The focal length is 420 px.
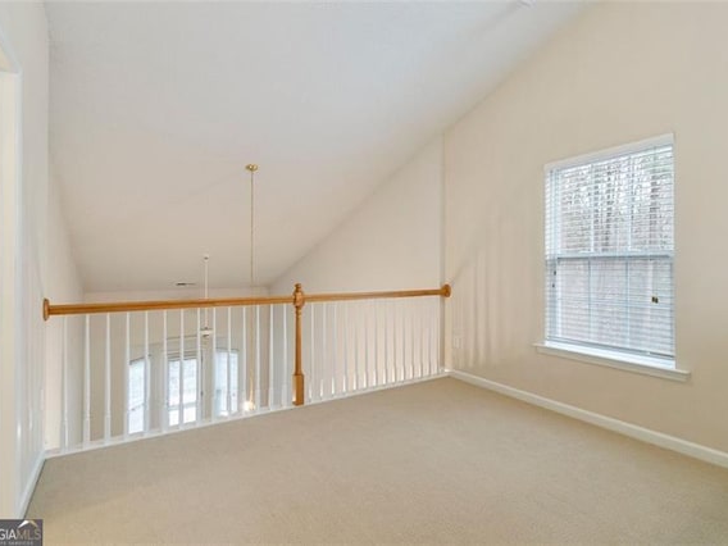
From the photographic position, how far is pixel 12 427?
174 cm

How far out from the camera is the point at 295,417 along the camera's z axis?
318cm

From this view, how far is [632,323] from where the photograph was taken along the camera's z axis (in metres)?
2.81

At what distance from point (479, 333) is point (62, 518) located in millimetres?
3176

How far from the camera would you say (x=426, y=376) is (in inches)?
164

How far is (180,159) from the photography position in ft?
12.5

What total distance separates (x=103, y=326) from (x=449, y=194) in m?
5.90

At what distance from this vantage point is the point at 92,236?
15.7 ft

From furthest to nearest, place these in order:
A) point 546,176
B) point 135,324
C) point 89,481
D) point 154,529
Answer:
point 135,324 > point 546,176 > point 89,481 > point 154,529

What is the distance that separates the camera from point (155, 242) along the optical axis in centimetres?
523

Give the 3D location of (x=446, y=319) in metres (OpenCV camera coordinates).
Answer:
(0.85, 0.48, 4.28)

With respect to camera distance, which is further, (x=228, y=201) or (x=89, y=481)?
(x=228, y=201)

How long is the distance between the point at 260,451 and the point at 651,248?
2784 mm

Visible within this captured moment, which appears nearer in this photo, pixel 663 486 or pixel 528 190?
pixel 663 486

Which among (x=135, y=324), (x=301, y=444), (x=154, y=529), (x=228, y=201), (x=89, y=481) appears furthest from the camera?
(x=135, y=324)

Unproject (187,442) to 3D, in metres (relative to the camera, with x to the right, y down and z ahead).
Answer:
(-1.12, 1.08, 2.71)

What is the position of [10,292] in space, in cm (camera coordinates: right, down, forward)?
(-142, 8, 173)

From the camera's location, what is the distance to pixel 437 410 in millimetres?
3268

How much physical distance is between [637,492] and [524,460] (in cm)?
56

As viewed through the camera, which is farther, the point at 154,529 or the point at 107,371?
the point at 107,371

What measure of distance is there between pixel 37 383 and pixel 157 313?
208 inches

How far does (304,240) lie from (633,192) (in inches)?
169

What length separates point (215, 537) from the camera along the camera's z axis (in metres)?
1.76
